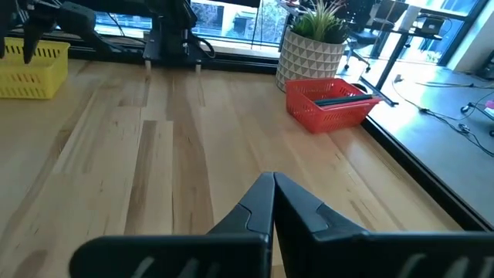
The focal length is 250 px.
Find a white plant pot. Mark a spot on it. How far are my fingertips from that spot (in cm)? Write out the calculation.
Where the fingertips would meet: at (276, 182), depth ≈ 10.9 cm
White plant pot: at (309, 57), depth ≈ 50.0 cm
Forward = object depth − fingertip depth = 50.0 − 10.9 = 39.1 cm
Right of the fingertips ≈ 10.5 cm
Down from the fingertips ≈ -18.3 cm
Straight-line distance = √(forward² + right² + down²) = √(39.1² + 10.5² + (-18.3)²) = 44.4 cm
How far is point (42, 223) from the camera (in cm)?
23.1
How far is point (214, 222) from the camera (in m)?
0.267
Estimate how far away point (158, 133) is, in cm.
36.8
